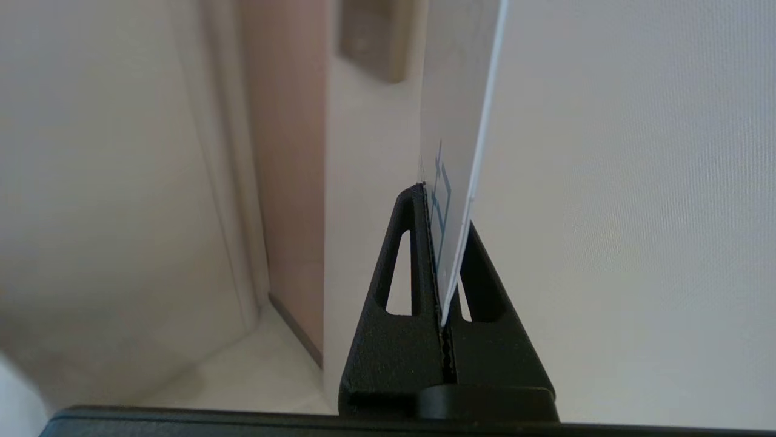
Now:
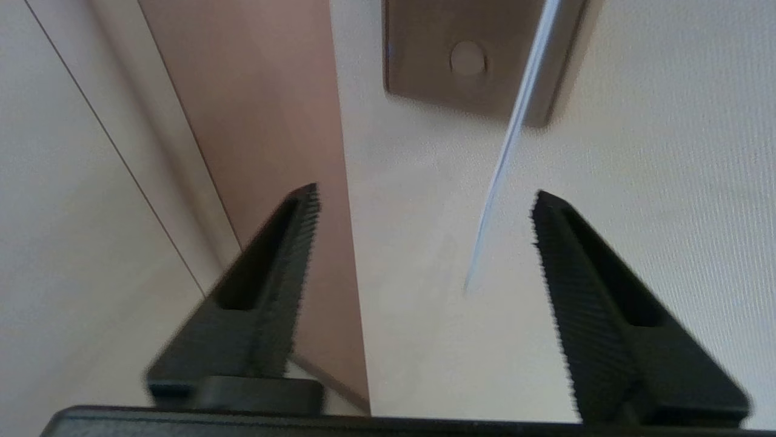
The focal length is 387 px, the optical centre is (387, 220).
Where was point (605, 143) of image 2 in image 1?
[383, 115]
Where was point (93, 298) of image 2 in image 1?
[140, 190]
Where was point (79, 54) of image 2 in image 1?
[174, 30]
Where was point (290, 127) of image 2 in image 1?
[294, 104]
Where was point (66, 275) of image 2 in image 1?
[128, 168]
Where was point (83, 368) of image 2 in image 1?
[121, 238]
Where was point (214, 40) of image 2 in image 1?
[259, 37]
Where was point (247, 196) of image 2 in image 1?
[264, 155]
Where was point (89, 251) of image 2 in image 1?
[146, 157]
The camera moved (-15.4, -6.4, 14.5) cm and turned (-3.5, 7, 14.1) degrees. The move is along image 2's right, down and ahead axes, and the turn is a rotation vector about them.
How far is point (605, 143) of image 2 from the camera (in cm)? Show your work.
Match in image 1: (383, 115)
Lens distortion: small
Without the rotation = (383, 115) rotated by (3.5, -7, -14.1) degrees = (306, 98)
Disparity in x = 306 - 605 = -299 px
Pixels from centre = 306 - 387 = -81 px
Depth = (focal length * move right - pixels from centre * move ahead) / disparity = (387 * (-15.4) - (-81) * 14.5) / (-299) = (-5959.8 - (-1174.5)) / (-299) = -4785.3 / (-299) = 16.0 cm
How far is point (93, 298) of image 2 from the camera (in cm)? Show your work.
Match in image 1: (140, 190)
Lens distortion: small
Without the rotation = (140, 190) rotated by (3.5, -7, -14.1) degrees = (64, 236)
Disparity in y = 236 - 298 = -62 px
Pixels from centre = 236 - 220 = 16 px
Depth = (focal length * move down - pixels from centre * move ahead) / disparity = (387 * (-6.4) - 16 * 14.5) / (-62) = (-2476.8 - 232) / (-62) = -2708.8 / (-62) = 43.7 cm
